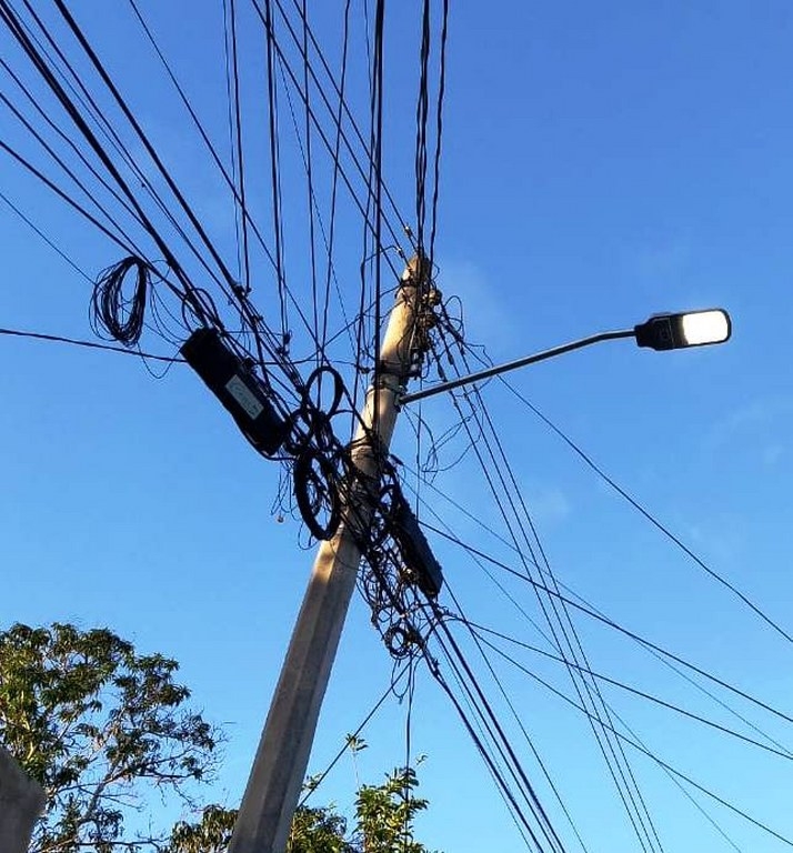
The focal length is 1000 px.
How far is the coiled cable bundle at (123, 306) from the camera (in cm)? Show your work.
Opposite edges: (133, 255), (121, 344)
Actual size ≈ 35.9 cm
Apparent size = sqrt((133 - 121)^2 + (344 - 255)^2) = 90 px
Distance from the camera = focal length * actual size / apparent size = 1000 * 35.9 / 90 = 398.9 cm
